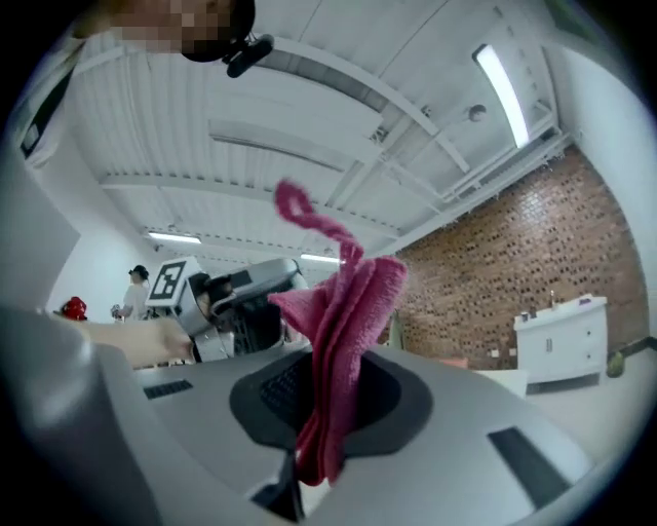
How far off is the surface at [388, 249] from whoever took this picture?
Roughly 3.38 m.
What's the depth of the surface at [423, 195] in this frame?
Depth: 2.10 m.
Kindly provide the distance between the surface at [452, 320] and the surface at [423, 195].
Close to 1.96 m.
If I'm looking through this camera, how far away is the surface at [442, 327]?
Estimated at 2.03 m.
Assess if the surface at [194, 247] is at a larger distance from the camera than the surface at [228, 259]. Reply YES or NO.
NO.
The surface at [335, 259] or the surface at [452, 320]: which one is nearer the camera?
That's the surface at [452, 320].
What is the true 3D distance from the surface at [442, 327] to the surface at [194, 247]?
I'd say 5.79 m.
